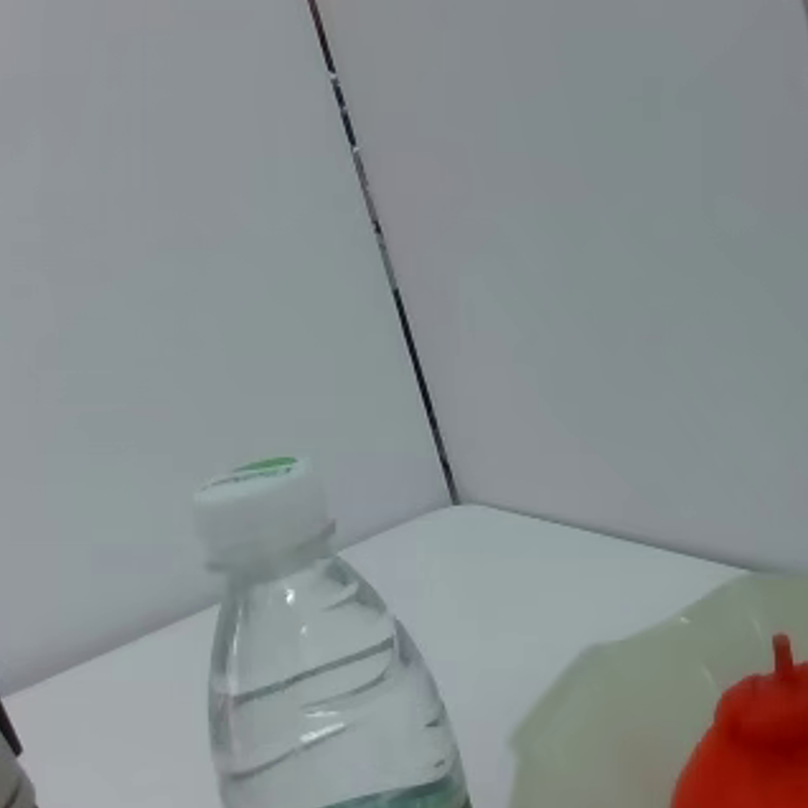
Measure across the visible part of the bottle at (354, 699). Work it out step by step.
True size ≈ 5.7 cm
Endpoints: (212, 736), (434, 679)
Size in pixels = sqrt((434 - 212)^2 + (736 - 679)^2) = 229 px
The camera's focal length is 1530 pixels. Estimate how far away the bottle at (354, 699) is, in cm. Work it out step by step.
Depth = focal length * true size / size in pixels = 1530 * 5.7 / 229 = 38.1 cm
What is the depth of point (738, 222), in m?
0.650
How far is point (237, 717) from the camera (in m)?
0.381
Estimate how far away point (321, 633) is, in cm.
38.1
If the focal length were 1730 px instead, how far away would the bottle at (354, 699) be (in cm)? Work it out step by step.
Depth = focal length * true size / size in pixels = 1730 * 5.7 / 229 = 43.1 cm
